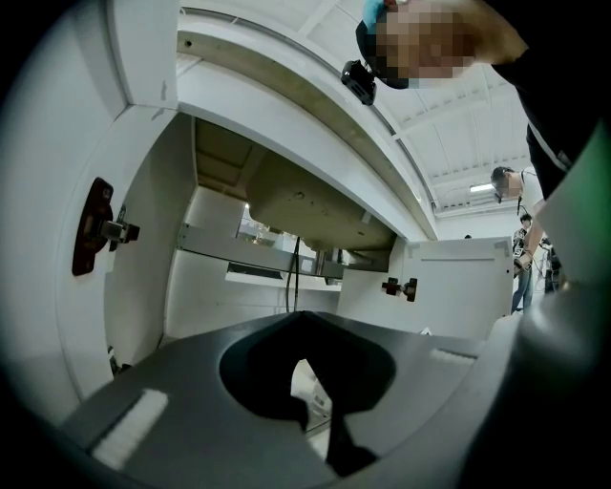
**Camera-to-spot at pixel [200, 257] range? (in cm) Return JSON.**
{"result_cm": 45.7}

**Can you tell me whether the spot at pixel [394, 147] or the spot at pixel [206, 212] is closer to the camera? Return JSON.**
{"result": "spot at pixel [206, 212]"}

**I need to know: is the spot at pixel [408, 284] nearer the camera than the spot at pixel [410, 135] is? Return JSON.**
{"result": true}

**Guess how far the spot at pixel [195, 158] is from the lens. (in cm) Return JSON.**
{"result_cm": 28.7}

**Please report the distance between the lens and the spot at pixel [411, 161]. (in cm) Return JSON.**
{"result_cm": 223.4}

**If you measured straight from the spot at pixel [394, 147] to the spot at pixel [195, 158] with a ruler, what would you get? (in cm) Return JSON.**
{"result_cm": 271.9}

